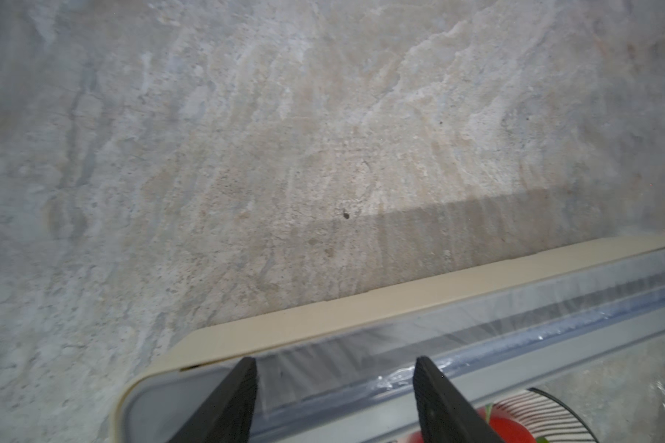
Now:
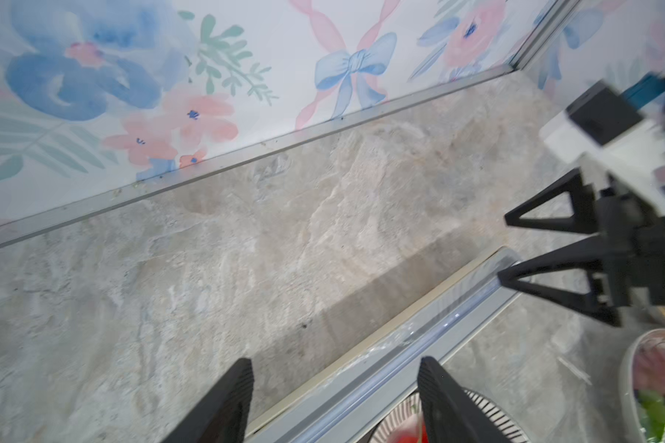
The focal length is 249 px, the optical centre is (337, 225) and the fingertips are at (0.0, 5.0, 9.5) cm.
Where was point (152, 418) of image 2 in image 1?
[71, 248]
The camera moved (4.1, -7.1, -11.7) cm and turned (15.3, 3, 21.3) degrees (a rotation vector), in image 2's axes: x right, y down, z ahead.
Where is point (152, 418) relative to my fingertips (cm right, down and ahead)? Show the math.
Same point in image 1: (71, 248)
Lens distortion: small
With the camera's turn undone = (71, 248) rotated by (-15.3, -3, -21.3) degrees = (50, 442)
Disparity in x = 50 − 152 = -102 px
Pixels from centre = 50 − 337 = -287 px
Depth = (focal length × move right − pixels from centre × move ahead) ÷ disparity = (249 × 4.1 − (-287) × (-11.7)) ÷ (-102) = (1020.9 − 3357.9) ÷ (-102) = -2337 ÷ (-102) = 22.9 cm
Right of the camera ≈ -17.1 cm
Down from the camera ≈ 16.8 cm
From the fingertips = (right, down, depth) − fingertips = (-17.1, 16.8, 22.9) − (0.0, 5.0, 9.5) = (-17.1, 11.8, 13.4) cm
Between the fingers? no
